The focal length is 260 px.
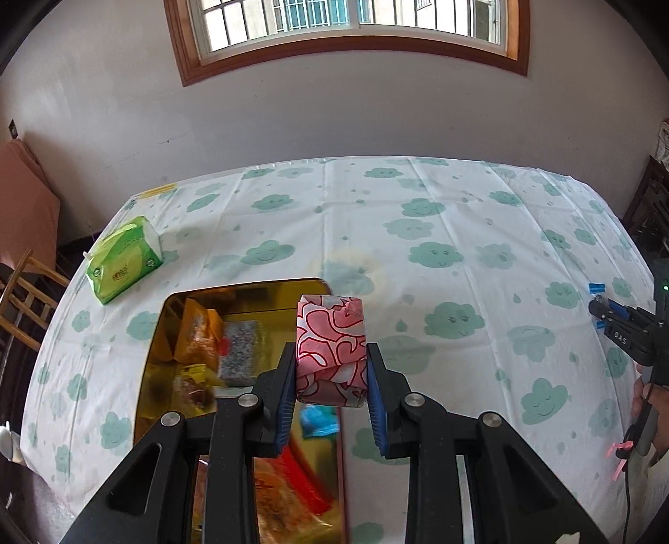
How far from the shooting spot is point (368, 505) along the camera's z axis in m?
0.144

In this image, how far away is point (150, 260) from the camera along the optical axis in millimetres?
324

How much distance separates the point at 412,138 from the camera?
40.51 inches

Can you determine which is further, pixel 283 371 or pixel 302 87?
pixel 302 87

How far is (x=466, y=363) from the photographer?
216mm

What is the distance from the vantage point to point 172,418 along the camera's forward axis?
0.059 meters

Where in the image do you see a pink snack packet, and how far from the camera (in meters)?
[332,346], 0.106 meters

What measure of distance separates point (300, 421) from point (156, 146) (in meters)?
1.457

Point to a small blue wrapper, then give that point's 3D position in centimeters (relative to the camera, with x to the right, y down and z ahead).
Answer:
[319,421], at (-1.1, 11.1, 17.2)

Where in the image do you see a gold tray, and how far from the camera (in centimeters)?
(157, 335), 21.0 centimeters

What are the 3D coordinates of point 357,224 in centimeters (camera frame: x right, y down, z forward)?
(3.2, -6.6, 35.7)

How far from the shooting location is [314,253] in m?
0.327

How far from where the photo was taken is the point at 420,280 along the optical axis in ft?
0.934

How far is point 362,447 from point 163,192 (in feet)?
2.136

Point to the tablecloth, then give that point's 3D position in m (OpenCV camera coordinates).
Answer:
(418,216), at (0.121, -0.080, 0.359)

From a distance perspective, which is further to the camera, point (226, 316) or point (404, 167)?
point (404, 167)

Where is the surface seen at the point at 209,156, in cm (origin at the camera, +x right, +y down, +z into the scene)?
(-60.8, -57.6, 109.6)

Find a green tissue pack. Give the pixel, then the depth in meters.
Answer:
(123, 259), 0.297 meters

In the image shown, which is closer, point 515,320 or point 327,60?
point 515,320

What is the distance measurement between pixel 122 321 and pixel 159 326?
144mm

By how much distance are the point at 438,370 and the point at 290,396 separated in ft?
0.583

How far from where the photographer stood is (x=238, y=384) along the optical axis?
0.670ft
